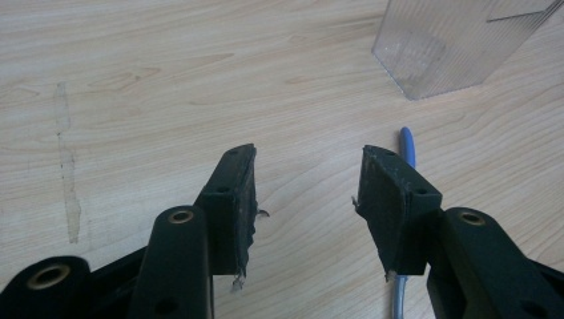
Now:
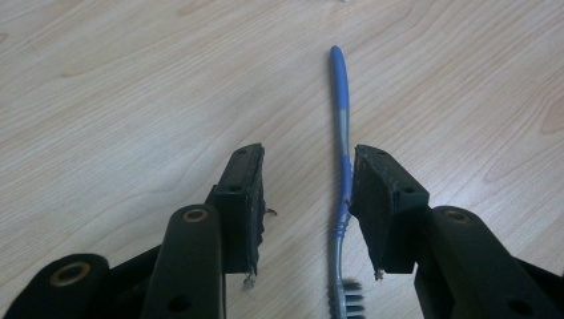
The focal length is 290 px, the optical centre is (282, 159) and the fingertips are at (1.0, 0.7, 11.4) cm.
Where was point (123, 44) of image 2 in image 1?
[241, 92]
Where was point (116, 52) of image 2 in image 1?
[235, 96]
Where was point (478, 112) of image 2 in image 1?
[524, 203]
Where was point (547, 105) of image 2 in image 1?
out of view
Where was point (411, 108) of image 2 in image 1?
[465, 187]
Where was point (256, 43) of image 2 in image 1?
[341, 113]
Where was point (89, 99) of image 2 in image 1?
[206, 122]
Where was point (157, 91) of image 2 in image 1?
[259, 129]
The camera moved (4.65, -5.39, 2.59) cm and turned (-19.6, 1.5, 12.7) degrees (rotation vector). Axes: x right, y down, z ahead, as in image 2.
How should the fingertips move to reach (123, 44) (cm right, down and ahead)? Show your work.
Same point in image 1: (241, 92)
Lens distortion: small
Corrected for the turn = (241, 92) rotated by (19.6, -1.5, -12.7) degrees = (198, -12)
Parallax in x = 198 - 123 = 75 px
Pixels from centre = 198 - 282 = -84 px
Depth = (focal length * move right - pixels from centre * move ahead) / parallax = (290 * 4.65 - (-84) * 2.59) / 75 = (1348.5 - (-217.56)) / 75 = 1566.06 / 75 = 20.9 cm
Right of the camera: about -11.6 cm
Down from the camera: about -8.4 cm
Offset = (right, down, depth) - fingertips = (-11.6, -8.4, 20.9) - (1.0, 0.7, 11.4) = (-12.6, -9.1, 9.5) cm
Would closing now pinch that exact spot? no
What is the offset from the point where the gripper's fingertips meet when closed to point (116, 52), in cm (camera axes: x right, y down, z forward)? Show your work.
Same point in image 1: (235, 96)
Lens distortion: small
Corrected for the turn = (235, 96) rotated by (19.6, -1.5, -12.7) degrees = (193, -5)
Parallax in x = 193 - 116 = 77 px
Pixels from centre = 193 - 282 = -89 px
Depth = (focal length * move right - pixels from centre * move ahead) / parallax = (290 * 4.65 - (-89) * 2.59) / 77 = (1348.5 - (-230.51)) / 77 = 1579.01 / 77 = 20.5 cm
Right of the camera: about -11.8 cm
Down from the camera: about -7.7 cm
Offset = (right, down, depth) - fingertips = (-11.8, -7.7, 20.5) - (1.0, 0.7, 11.4) = (-12.8, -8.4, 9.1) cm
Would closing now pinch that exact spot? no
